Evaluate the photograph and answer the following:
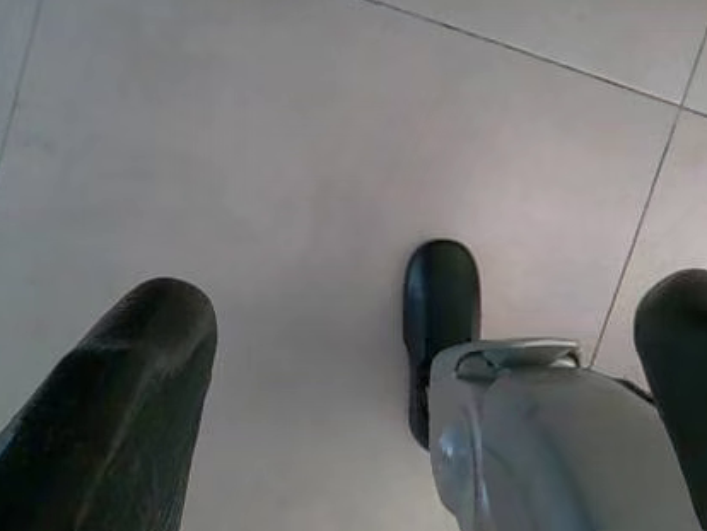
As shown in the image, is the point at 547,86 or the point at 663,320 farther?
the point at 547,86

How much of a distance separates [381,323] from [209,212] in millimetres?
183

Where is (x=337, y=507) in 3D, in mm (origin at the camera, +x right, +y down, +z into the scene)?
(-15, 229, 652)

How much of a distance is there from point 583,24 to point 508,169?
14.3 centimetres

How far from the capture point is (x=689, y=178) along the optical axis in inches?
24.27

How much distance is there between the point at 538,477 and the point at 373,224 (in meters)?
0.42

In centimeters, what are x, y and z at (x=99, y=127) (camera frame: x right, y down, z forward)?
(-22.2, -12.1, 62.2)

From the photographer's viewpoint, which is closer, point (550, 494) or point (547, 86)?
point (550, 494)

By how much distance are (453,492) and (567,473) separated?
145 millimetres

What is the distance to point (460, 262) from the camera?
605mm

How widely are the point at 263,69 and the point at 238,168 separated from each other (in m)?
0.09

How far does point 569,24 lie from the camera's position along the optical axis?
1.999 ft

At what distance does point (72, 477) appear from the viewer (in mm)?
61

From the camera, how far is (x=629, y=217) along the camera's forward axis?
2.029ft

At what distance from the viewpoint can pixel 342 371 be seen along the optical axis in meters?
0.64

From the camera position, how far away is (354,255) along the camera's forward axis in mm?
625

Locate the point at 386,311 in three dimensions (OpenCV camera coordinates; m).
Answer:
(0.031, 0.042, 0.630)

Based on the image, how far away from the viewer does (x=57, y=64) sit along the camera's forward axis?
619 mm

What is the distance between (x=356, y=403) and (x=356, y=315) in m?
0.08

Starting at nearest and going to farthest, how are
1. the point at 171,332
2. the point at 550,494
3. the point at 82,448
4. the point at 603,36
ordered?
the point at 82,448
the point at 171,332
the point at 550,494
the point at 603,36

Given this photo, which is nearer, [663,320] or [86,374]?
[86,374]

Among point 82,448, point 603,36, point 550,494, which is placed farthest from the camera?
point 603,36

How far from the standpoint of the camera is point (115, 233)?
2.072 ft
